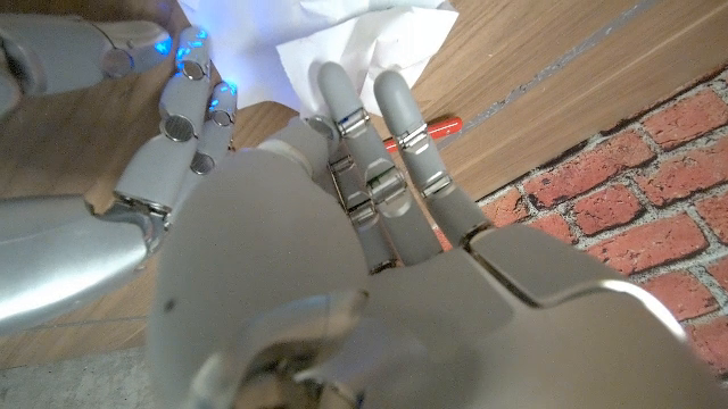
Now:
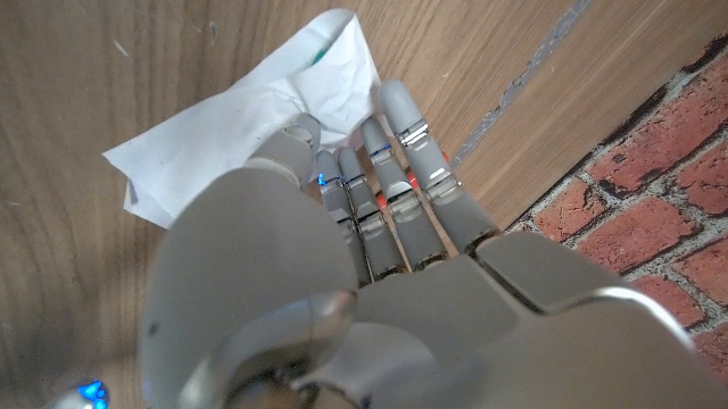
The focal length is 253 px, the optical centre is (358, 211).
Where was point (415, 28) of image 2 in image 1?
out of view
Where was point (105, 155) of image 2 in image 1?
out of view
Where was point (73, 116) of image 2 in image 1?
out of view
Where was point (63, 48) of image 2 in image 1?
out of view
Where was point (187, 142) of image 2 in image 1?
out of view
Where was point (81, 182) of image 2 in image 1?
out of view
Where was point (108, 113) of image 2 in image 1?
out of view
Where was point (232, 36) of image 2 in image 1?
out of view
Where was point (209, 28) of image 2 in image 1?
out of view
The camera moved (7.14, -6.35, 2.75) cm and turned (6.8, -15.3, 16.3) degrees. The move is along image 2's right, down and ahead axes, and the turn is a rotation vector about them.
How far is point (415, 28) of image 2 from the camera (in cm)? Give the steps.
Same point in image 1: out of view, so can't triangulate
Depth ≈ 13.9 cm
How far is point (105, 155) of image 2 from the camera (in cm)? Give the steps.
Same point in image 1: out of view, so can't triangulate
Depth ≈ 11.8 cm
